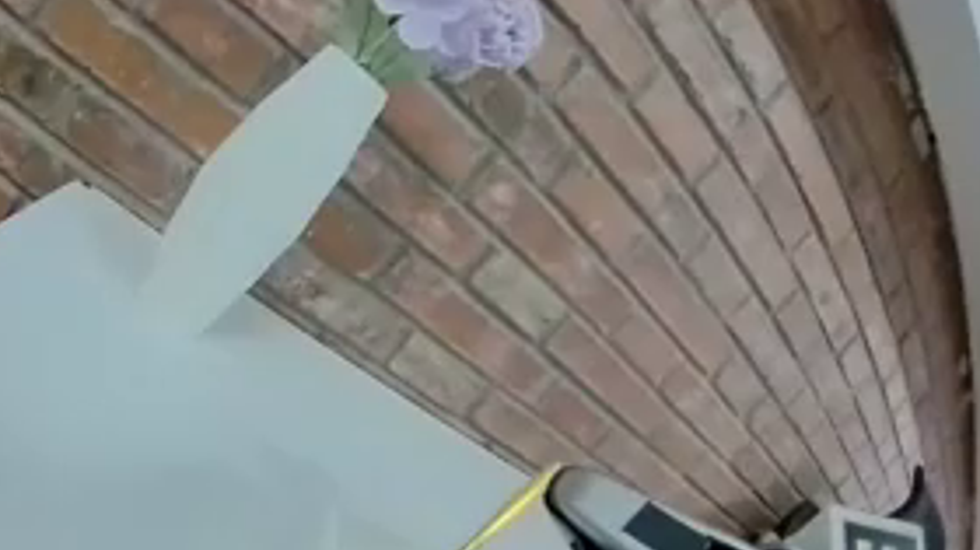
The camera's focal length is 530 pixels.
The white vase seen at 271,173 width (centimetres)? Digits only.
7.4
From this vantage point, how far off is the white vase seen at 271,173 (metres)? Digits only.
0.310
